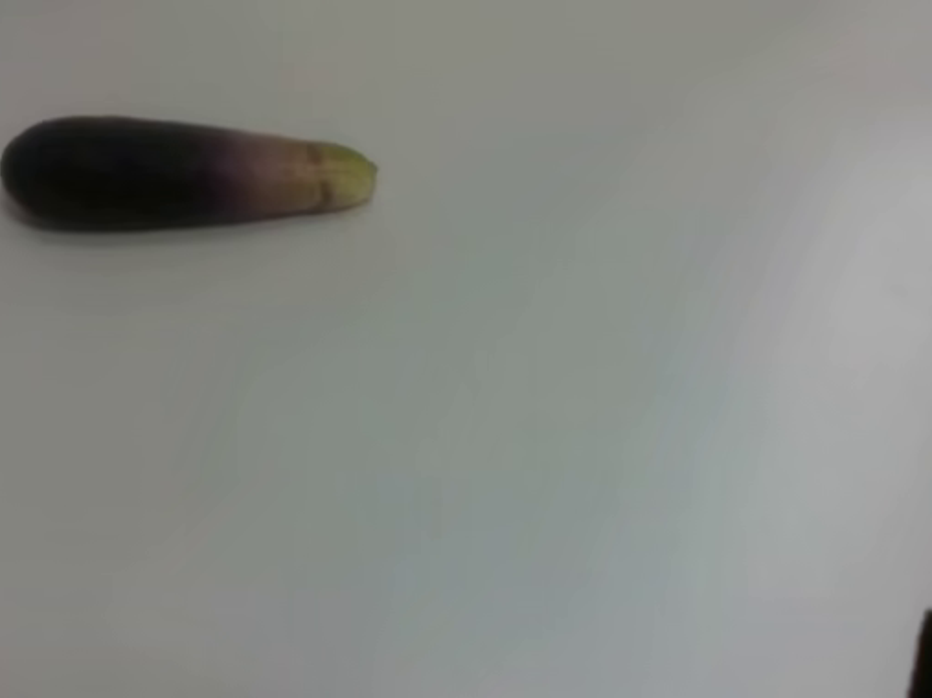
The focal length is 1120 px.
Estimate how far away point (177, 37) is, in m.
0.57
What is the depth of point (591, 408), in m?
0.46
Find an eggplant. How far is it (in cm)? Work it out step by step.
Pixel: (78, 173)
Endpoints: (0, 173), (375, 173)
Span in pixels = 375 − 0 = 375 px
True span ≈ 15.5 cm
Distance from the camera = focal length × true span / span in pixels = 1120 × 15.5 / 375 = 46.3 cm
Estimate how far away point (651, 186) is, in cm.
52.8
